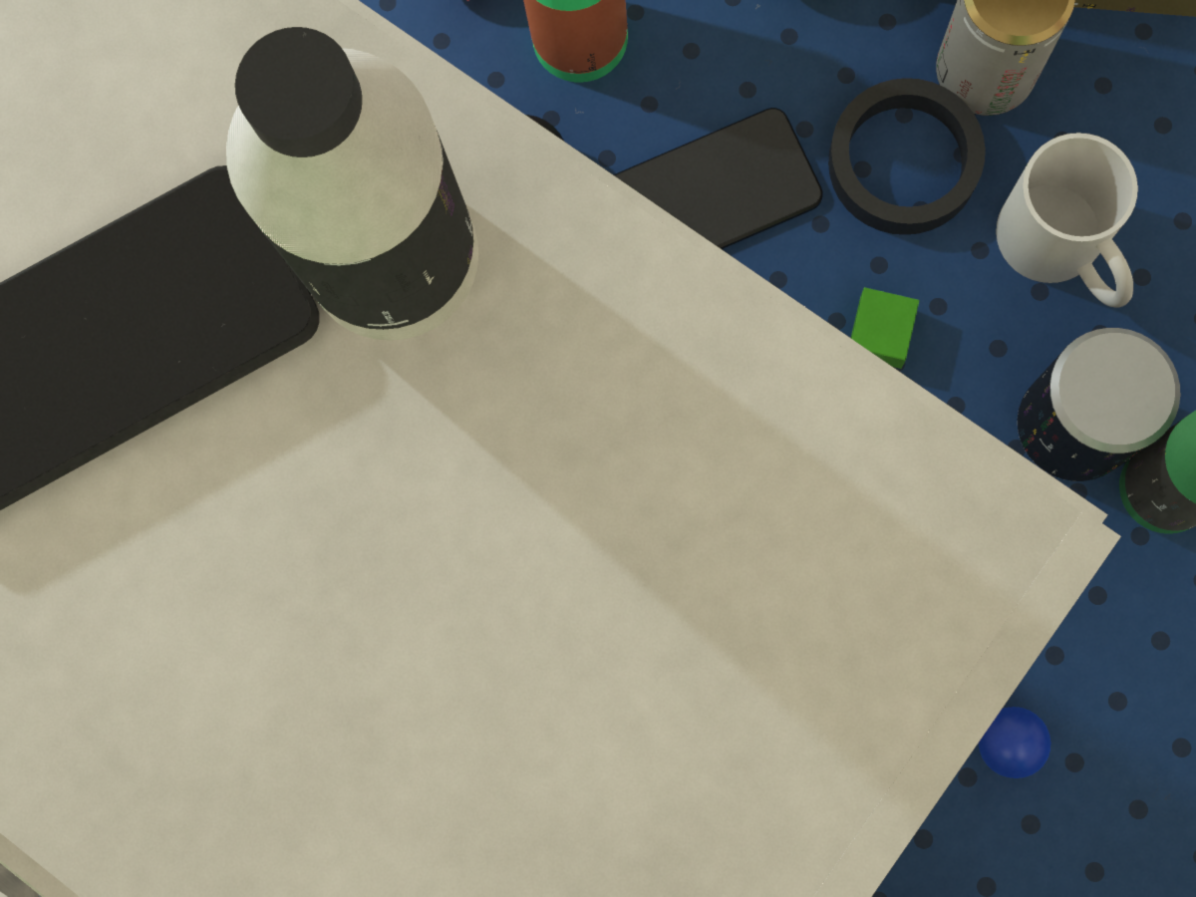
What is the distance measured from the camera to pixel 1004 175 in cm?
113.9

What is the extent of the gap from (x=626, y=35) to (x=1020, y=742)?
0.52 meters

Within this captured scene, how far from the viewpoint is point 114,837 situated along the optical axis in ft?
1.82

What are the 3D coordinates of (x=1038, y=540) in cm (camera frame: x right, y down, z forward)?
(14.1, 3.0, 55.8)

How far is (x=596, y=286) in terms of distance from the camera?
0.58m

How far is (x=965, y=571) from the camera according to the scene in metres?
0.56

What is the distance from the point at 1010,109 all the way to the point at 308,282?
0.73 metres

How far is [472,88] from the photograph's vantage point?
0.59 metres

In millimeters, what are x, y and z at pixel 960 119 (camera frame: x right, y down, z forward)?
(234, -213, 1123)

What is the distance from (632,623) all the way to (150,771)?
0.16m

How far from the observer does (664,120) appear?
3.797 ft

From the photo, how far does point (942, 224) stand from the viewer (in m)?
1.13

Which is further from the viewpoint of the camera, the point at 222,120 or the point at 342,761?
the point at 222,120

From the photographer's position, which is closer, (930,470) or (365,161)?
(365,161)

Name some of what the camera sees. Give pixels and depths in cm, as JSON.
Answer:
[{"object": "can", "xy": [1098, 405], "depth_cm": 99.8}]

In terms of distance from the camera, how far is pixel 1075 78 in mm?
1149

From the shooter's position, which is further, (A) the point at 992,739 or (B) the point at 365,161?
(A) the point at 992,739

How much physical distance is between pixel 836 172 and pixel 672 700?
2.083 feet
